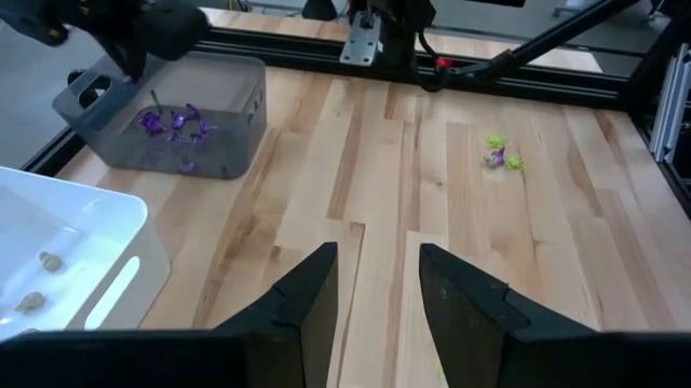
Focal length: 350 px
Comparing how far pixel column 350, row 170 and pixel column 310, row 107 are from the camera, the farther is pixel column 310, row 107.
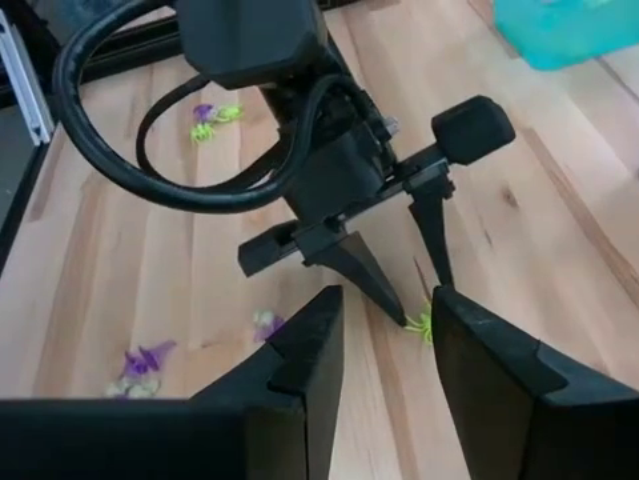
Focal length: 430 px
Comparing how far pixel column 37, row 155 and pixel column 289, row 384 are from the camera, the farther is pixel column 37, row 155.
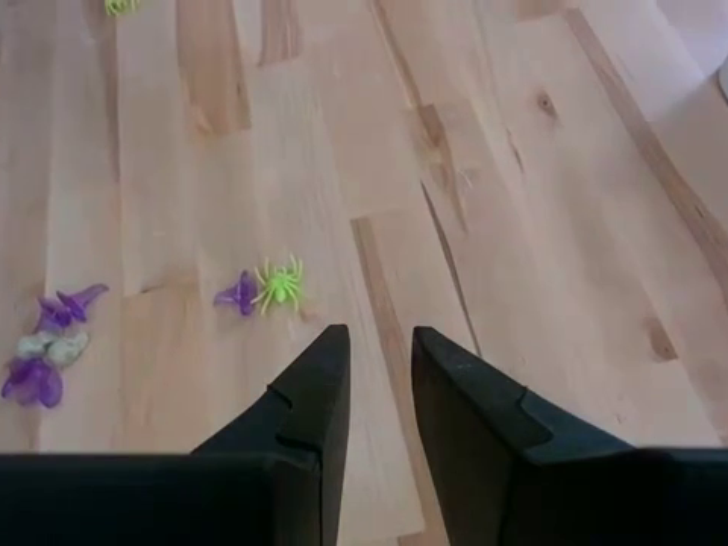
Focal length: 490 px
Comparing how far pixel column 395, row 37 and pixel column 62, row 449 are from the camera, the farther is pixel column 395, row 37.
